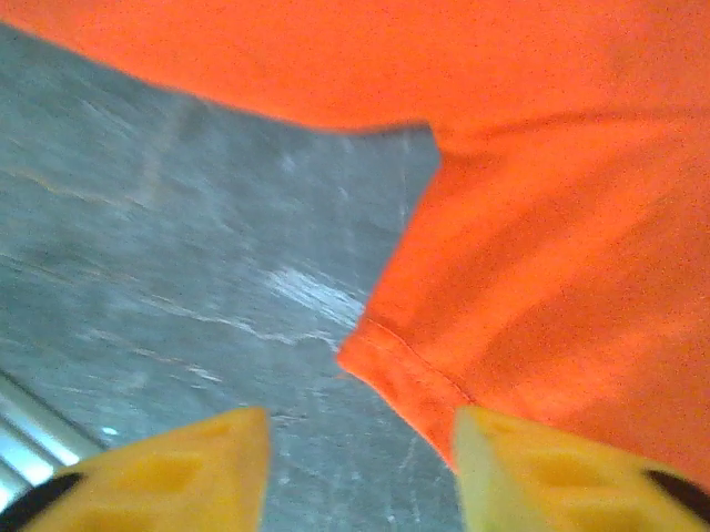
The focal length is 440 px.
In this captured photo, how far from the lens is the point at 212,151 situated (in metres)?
0.15

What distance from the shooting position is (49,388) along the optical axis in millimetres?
216

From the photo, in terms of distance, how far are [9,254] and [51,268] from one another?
0.103ft

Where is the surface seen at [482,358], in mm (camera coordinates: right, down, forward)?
(35, 27, 124)

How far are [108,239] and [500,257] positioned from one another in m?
0.16

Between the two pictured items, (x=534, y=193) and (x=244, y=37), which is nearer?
(x=534, y=193)

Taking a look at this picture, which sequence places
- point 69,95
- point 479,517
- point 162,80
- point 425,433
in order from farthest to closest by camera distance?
point 69,95
point 162,80
point 425,433
point 479,517

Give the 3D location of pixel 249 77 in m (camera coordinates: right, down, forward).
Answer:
(-0.036, -0.060, 0.140)

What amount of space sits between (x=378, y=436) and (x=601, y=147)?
0.11 m

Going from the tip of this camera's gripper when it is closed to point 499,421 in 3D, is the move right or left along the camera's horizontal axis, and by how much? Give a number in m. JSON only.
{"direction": "right", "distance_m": 0.026}

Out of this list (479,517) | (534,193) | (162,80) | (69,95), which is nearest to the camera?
(479,517)

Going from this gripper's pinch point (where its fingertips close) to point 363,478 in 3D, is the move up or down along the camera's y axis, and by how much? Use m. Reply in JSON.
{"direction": "down", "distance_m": 0.040}

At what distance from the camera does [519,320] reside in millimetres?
118

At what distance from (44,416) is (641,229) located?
10.58 inches

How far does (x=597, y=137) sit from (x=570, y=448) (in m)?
0.07

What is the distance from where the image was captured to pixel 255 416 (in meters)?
0.08

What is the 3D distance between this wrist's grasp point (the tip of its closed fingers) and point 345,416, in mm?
58

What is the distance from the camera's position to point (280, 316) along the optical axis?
153 millimetres

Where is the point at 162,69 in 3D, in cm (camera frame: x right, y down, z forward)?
(-7.1, -6.9, 15.4)

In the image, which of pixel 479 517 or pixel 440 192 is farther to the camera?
pixel 440 192

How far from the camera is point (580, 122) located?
0.11 m

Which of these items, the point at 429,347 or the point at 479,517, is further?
the point at 429,347

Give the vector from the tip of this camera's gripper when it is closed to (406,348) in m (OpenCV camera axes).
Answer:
(0.014, -0.009, 0.038)

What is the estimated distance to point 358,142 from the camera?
130 millimetres

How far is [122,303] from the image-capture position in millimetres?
184

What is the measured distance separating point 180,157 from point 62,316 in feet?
0.35

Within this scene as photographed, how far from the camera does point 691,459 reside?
106mm
